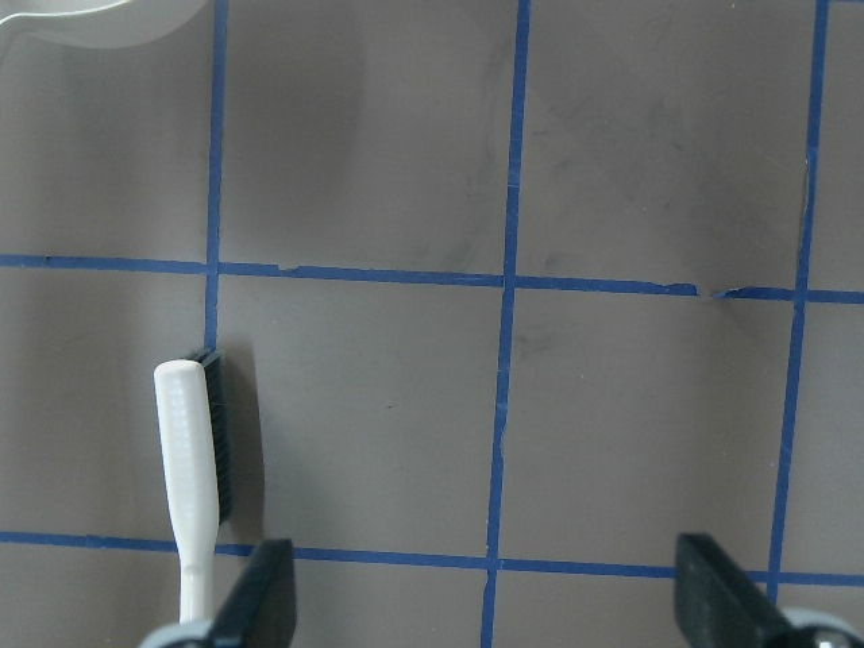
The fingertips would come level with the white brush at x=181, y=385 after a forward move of 30.5cm.
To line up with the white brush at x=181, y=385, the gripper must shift left.
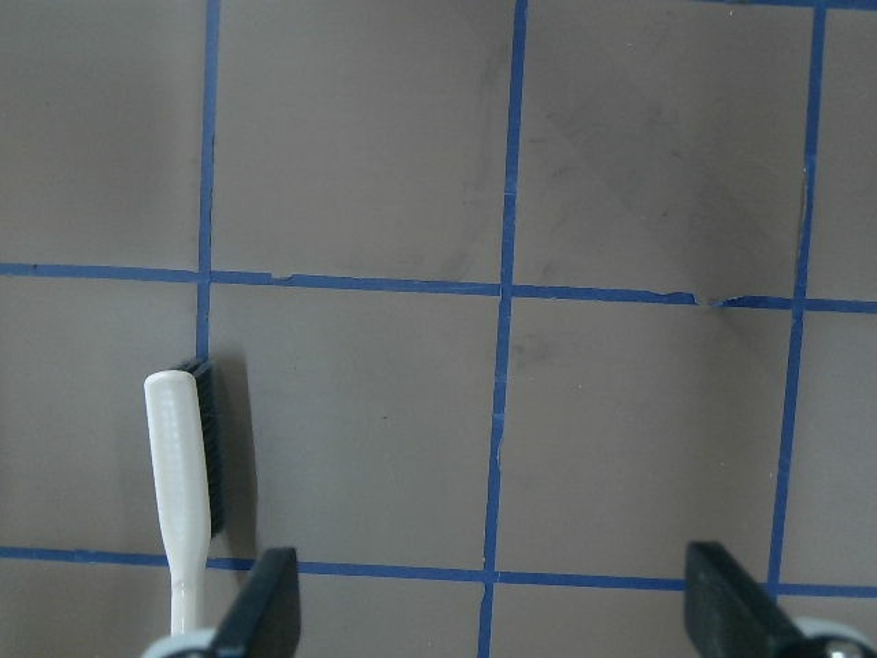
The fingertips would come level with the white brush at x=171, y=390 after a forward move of 30.3cm.
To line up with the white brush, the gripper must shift left.
